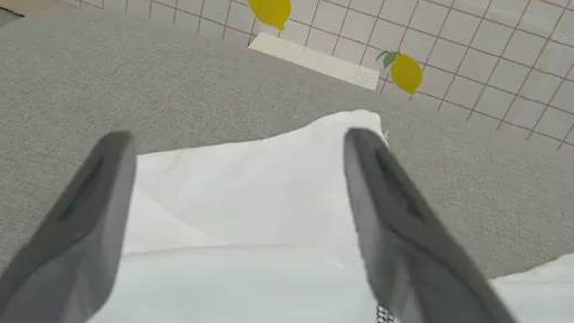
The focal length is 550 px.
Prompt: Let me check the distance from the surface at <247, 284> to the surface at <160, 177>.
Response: 8.0 centimetres

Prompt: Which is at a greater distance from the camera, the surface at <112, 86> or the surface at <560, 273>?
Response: The surface at <112, 86>

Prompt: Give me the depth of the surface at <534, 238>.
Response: 32.5 centimetres

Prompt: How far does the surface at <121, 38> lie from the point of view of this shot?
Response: 41.5 centimetres

